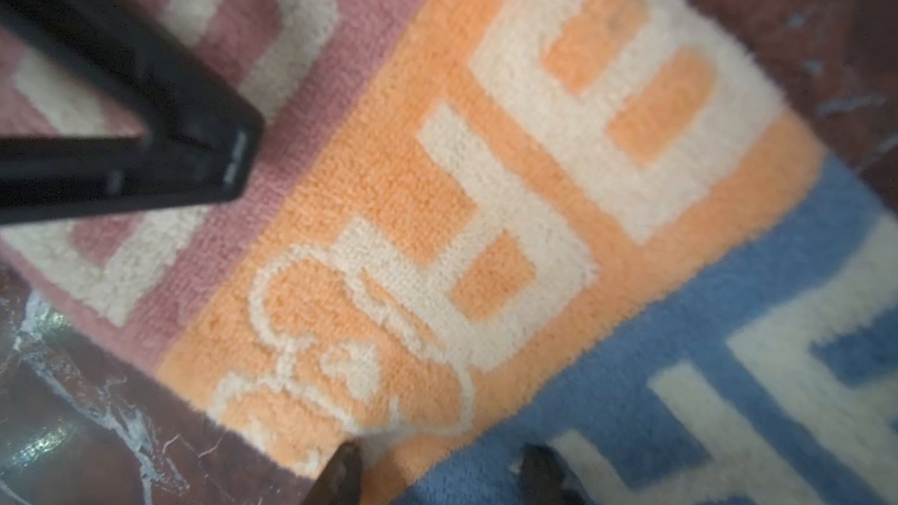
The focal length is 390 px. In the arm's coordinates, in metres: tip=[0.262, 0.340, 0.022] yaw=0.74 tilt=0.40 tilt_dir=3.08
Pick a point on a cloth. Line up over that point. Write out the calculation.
Cloth: at (548, 239)
Where the gripper would land: (431, 462)
Gap right in the picture ≈ 0.025 m
Gap up in the picture ≈ 0.053 m
Picture right, in the arm's axes = (cos(yaw), sin(yaw)) = (cos(0.74), sin(0.74)) = (0.738, 0.674)
Picture up, in the arm's axes = (-sin(yaw), cos(yaw)) = (-0.674, 0.738)
Move = gap right * picture right + gap up * picture up = 0.025 * (0.738, 0.674) + 0.053 * (-0.674, 0.738) = (-0.017, 0.056) m
New position = tip + move = (0.262, 0.340) + (-0.017, 0.056) = (0.245, 0.396) m
Length of the move = sqrt((-0.017)^2 + 0.056^2) = 0.059 m
Lined up before moving (within 0.02 m)? 0.059 >= 0.02, so no
